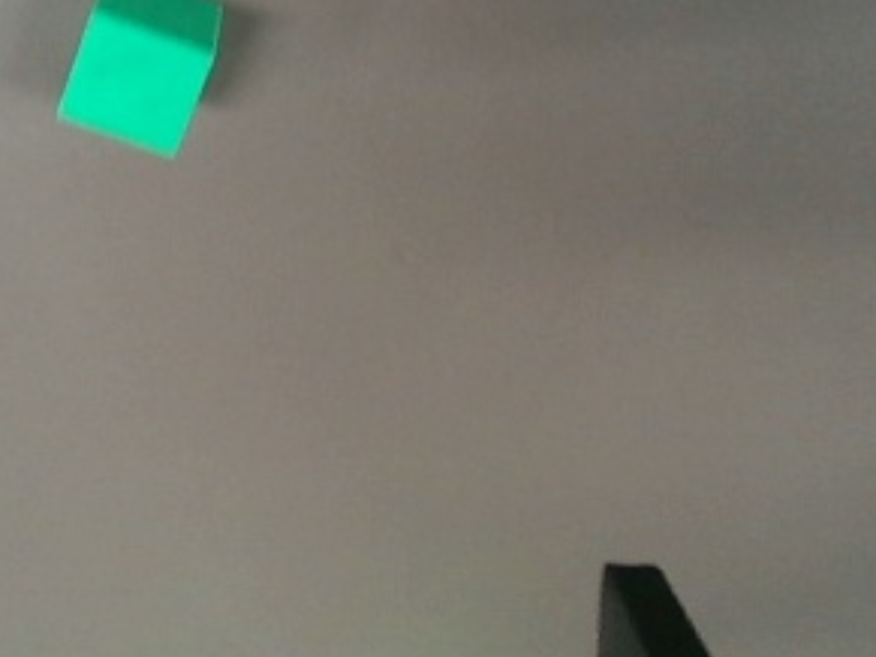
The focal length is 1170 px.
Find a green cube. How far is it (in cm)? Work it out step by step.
Location: (146, 55)
Endpoints: (81, 37), (202, 84)
Apparent size = √((202 − 81)² + (84 − 37)²) = 130 px
Physical size ≈ 3.5 cm
Distance from the camera = focal length × physical size ÷ apparent size = 1170 × 3.5 ÷ 130 = 31.5 cm
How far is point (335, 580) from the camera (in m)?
0.477
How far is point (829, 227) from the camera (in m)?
0.380
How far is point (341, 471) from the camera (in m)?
0.443
